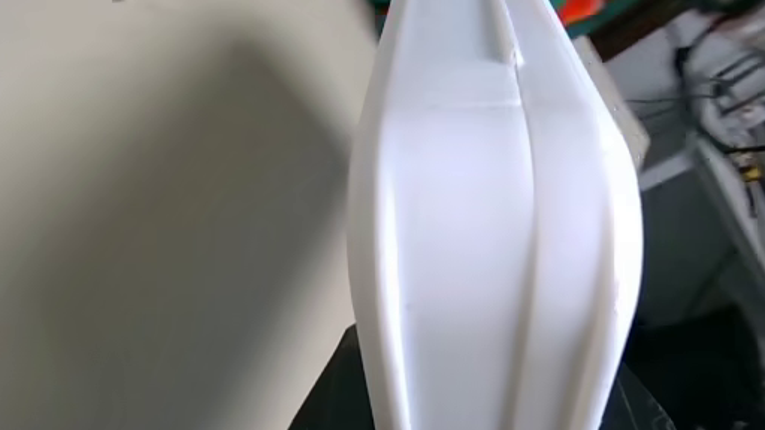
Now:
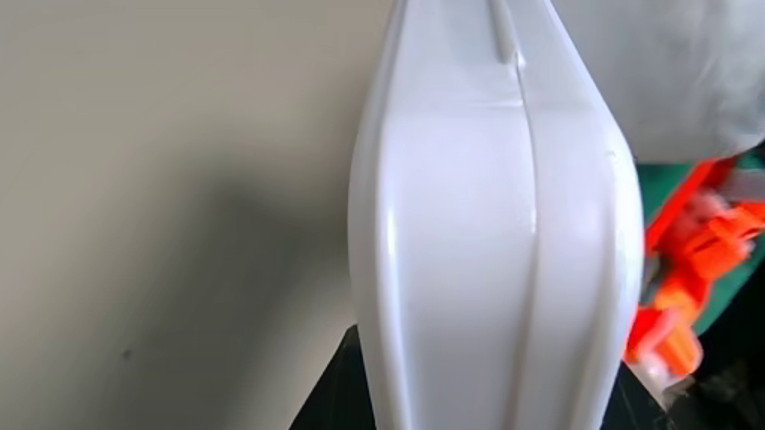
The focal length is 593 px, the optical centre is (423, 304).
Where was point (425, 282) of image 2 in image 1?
moved
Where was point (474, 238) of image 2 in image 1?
moved
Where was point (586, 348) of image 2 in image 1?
moved
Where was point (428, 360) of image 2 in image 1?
moved
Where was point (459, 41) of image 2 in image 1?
moved
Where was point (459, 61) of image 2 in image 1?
moved
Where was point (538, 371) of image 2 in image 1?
moved
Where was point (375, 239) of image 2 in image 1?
moved
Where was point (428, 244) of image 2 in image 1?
moved
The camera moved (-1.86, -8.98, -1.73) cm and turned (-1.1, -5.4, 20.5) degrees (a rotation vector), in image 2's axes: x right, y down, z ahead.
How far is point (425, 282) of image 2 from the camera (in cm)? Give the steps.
Same point in image 1: it moved, so can't triangulate
Estimated depth ≈ 7.1 cm
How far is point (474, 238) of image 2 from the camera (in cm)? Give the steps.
Same point in image 1: it moved, so can't triangulate
Estimated depth ≈ 7.1 cm
